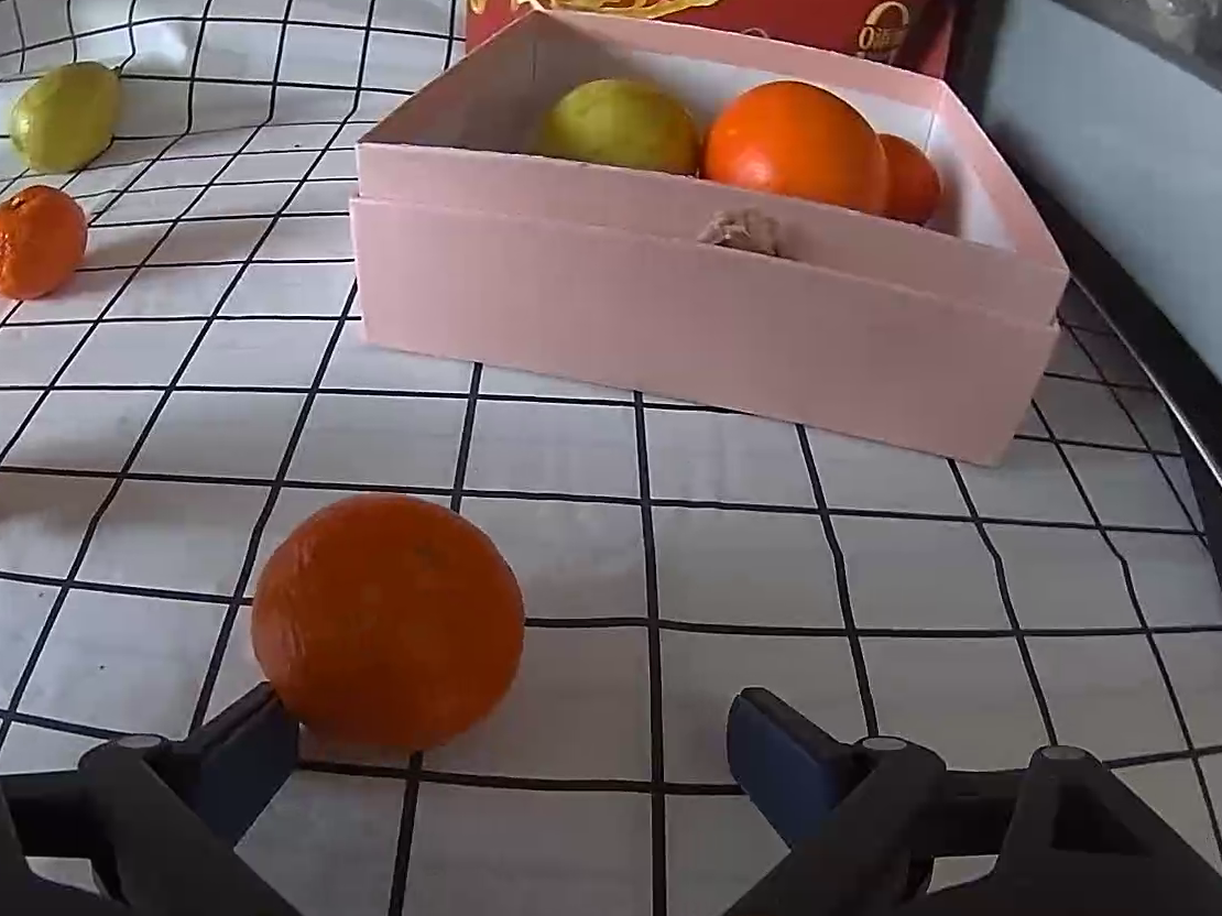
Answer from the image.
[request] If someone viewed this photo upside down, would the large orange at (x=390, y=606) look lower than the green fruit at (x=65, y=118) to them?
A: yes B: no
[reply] B
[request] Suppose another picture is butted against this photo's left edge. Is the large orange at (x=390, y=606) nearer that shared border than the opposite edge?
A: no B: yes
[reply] B
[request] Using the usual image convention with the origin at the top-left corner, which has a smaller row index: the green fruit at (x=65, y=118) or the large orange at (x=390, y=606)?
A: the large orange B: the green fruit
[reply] B
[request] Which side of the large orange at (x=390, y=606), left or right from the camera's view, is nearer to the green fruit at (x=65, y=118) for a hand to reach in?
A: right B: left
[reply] B
